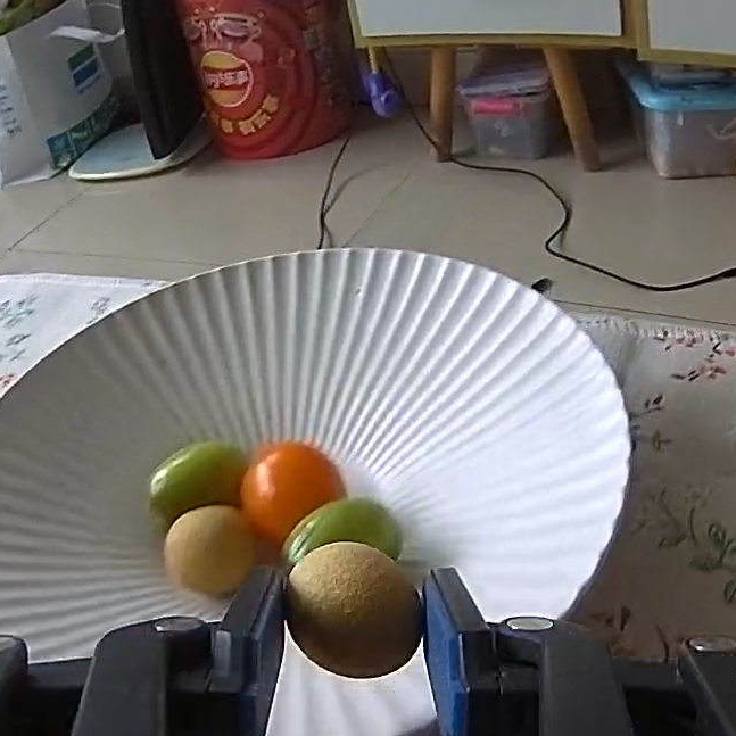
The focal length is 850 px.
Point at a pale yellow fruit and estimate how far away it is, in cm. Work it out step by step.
Position in the image: (355, 612)
Endpoints: (354, 543), (354, 677)
Size in pixels = 677 - 543 = 134 px
Physical size ≈ 2.2 cm
Depth = focal length · physical size / size in pixels = 850 · 2.2 / 134 = 14.0 cm
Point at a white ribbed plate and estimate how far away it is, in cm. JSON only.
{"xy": [456, 396], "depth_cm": 26.5}
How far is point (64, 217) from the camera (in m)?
1.34
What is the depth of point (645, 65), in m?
1.04
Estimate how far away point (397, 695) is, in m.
0.17
